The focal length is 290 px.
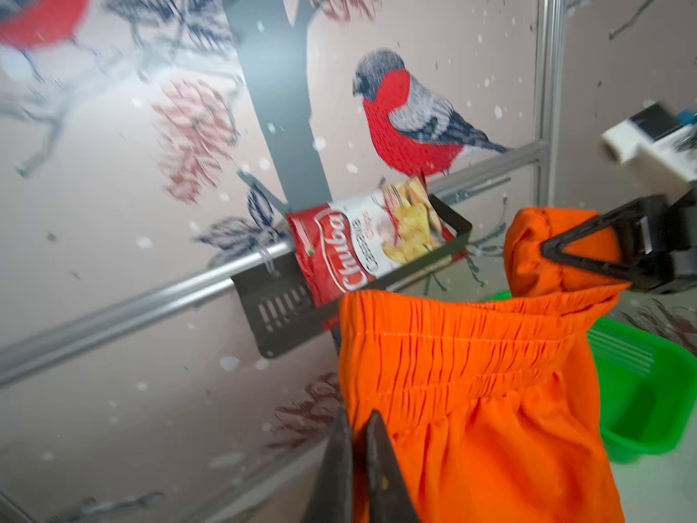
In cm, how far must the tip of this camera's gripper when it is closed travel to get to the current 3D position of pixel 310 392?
61.8

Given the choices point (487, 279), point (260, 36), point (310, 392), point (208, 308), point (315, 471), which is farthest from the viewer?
point (487, 279)

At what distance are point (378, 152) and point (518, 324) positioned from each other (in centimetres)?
49.0

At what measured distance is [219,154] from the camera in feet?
1.523

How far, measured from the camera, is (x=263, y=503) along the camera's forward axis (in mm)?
572

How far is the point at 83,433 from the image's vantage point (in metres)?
0.483

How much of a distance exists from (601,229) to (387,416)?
26.8 cm

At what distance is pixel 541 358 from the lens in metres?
0.181

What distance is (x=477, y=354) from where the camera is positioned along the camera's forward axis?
13.6cm

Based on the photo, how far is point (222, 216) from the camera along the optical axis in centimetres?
48.9

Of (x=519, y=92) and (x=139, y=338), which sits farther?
(x=519, y=92)

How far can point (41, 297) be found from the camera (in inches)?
16.11

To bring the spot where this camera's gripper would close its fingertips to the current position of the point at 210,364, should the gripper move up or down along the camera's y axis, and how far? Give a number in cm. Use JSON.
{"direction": "down", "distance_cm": 12.6}

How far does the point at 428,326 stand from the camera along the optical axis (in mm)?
116

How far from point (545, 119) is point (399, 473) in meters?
0.880

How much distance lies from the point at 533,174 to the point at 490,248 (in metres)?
0.217

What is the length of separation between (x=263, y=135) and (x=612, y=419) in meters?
0.801

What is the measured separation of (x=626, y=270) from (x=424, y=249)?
279 mm

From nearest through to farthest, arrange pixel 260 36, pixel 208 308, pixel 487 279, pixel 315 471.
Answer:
pixel 260 36
pixel 208 308
pixel 315 471
pixel 487 279

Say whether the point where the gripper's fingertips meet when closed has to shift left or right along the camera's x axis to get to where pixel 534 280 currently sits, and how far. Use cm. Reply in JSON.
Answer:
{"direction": "right", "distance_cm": 17.3}

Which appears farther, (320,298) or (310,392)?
(310,392)

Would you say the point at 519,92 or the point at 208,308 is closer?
the point at 208,308

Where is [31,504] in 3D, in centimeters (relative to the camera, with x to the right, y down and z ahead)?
(-49.1, 35.2, 47.7)

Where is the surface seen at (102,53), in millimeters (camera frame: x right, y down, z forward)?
(-311, -246, 376)

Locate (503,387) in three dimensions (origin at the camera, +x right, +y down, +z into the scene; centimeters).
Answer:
(8.9, 6.8, 16.8)

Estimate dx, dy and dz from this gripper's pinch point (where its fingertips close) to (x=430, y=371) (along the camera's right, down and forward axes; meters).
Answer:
(0.031, -0.008, 0.022)

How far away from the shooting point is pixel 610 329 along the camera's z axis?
611 millimetres
